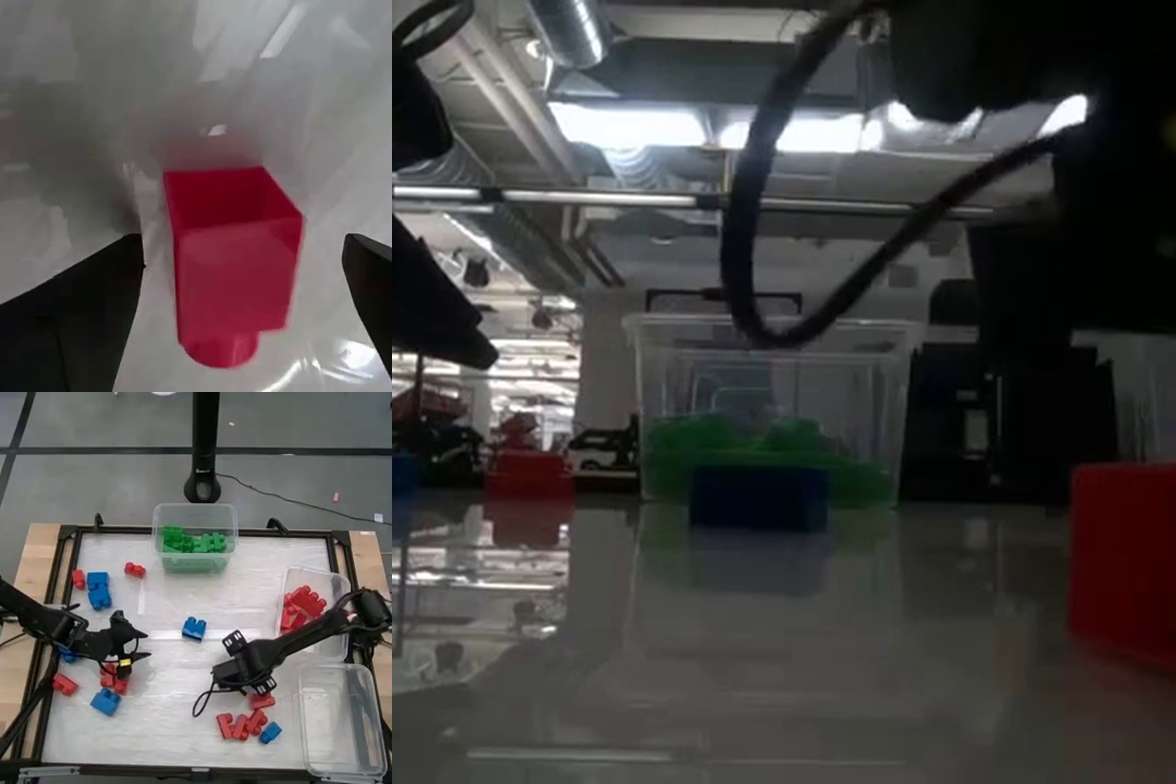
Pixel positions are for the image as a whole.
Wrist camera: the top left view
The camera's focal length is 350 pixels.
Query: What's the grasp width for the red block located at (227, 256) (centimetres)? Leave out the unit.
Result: 3.2
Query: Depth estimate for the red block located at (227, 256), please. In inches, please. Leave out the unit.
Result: 3.4
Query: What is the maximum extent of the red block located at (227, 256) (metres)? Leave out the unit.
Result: 0.061
